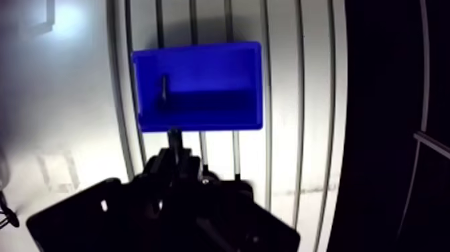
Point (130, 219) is 284 mm above the table.
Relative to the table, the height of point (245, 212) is 272 mm.
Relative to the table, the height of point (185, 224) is 285 mm.
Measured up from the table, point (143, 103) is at 25 mm.
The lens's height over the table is 364 mm.
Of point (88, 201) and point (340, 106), point (340, 106) is lower.
